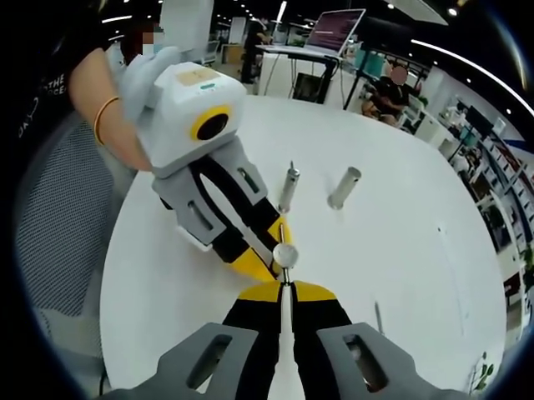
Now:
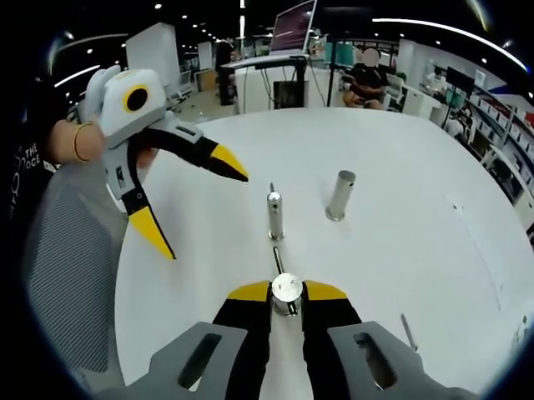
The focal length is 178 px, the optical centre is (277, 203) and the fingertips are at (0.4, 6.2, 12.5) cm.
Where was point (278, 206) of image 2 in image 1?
[295, 180]
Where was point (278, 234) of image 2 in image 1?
[285, 206]
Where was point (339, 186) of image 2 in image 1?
[345, 179]
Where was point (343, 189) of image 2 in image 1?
[348, 182]
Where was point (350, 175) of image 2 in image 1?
[357, 172]
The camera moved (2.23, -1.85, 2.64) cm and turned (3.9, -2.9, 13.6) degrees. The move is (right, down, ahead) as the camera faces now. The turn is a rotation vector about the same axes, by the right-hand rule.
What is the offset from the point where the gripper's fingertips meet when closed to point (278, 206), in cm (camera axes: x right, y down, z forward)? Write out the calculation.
In image 1: (295, 180)
Lens distortion: small
Without the rotation = (295, 180) rotated by (-3.9, 2.9, -13.6) degrees = (299, 187)
Shift in x = 299 - 278 = 21 px
Pixels from centre = 299 - 277 = 22 px
Depth = (focal length × move right - pixels from centre × move ahead) / shift = (178 × 2.23 - 22 × 2.64) / 21 = (396.94 - 58.08) / 21 = 338.86 / 21 = 16.1 cm
Right of the camera = (x - centre x) × depth / focal length = (278 - 277) × 16.1 / 178 = 0.1 cm
Down from the camera = (y - centre y) × depth / focal length = (206 - 203) × 16.1 / 178 = 0.3 cm
From the fingertips = (right, down, depth) - fingertips = (0.1, 0.3, 16.1) - (0.4, 6.2, 12.5) = (-0.3, -5.9, 3.6) cm
Is that point where the fingertips would close? no
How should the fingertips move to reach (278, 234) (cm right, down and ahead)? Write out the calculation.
In image 1: (285, 206)
Lens distortion: small
Without the rotation = (285, 206) rotated by (-3.9, 2.9, -13.6) degrees = (296, 215)
Shift in y = 215 - 234 = -19 px
Pixels from centre = 215 - 203 = 12 px
Depth = (focal length × move down - pixels from centre × move ahead) / shift = (178 × (-1.85) - 12 × 2.64) / (-19) = (-329.3 - 31.68) / (-19) = -360.98 / (-19) = 19.0 cm
Right of the camera = (x - centre x) × depth / focal length = (278 - 277) × 19.0 / 178 = 0.1 cm
Down from the camera = (y - centre y) × depth / focal length = (234 - 203) × 19.0 / 178 = 3.3 cm
From the fingertips = (right, down, depth) - fingertips = (0.1, 3.3, 19.0) - (0.4, 6.2, 12.5) = (-0.3, -2.9, 6.5) cm
Is that point where the fingertips would close? no
